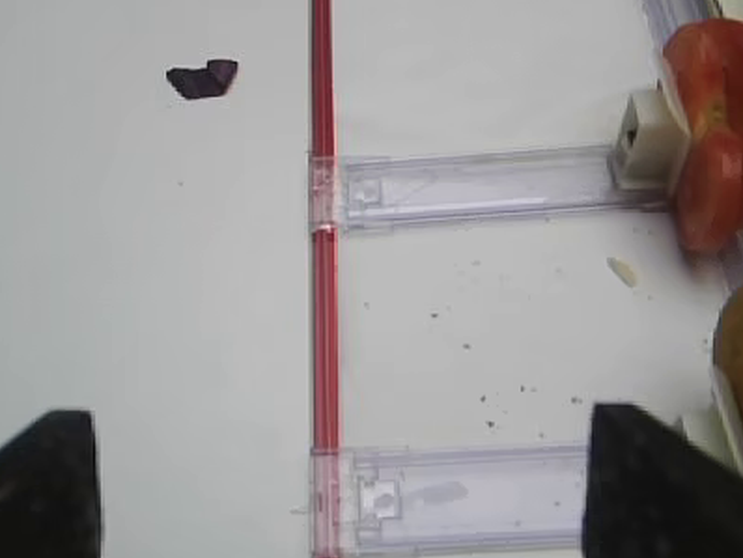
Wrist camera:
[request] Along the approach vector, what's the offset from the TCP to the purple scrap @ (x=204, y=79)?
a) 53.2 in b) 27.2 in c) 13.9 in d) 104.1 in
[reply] c
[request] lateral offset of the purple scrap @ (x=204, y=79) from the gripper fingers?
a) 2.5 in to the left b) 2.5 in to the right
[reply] a
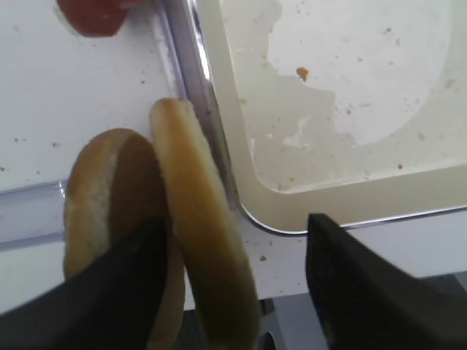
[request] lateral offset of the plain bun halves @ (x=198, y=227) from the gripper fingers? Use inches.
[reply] 0.4 in to the left
